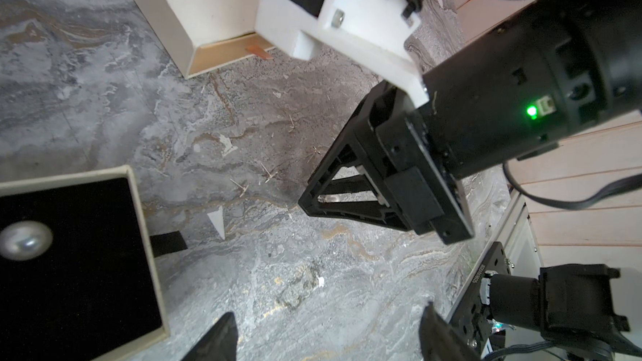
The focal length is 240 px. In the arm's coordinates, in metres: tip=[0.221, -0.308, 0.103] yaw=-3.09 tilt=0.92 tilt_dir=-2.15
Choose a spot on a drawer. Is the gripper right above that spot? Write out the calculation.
Drawer: at (82, 298)
Where the gripper would land: (248, 287)
Gap right in the image ≈ -0.079 m
Gap up in the image ≈ 0.007 m (measured parallel to the ground, though from here the point appears below the landing spot)
Image right, in the arm's axes = (cos(yaw), sin(yaw)) = (cos(-3.09), sin(-3.09)) = (-0.999, -0.052)
Image up, in the arm's axes = (-sin(yaw), cos(yaw)) = (0.052, -0.999)
Move = gap right × image right + gap up × image up = -0.079 × (-0.999, -0.052) + 0.007 × (0.052, -0.999) = (0.079, -0.003) m
Goal = tip + move = (0.221, -0.308) + (0.079, -0.003) = (0.300, -0.311) m
Distance to move = √(0.079² + (-0.003)²) = 0.079 m
Lined up (within 0.02 m)? 0.079 ≥ 0.02, so no
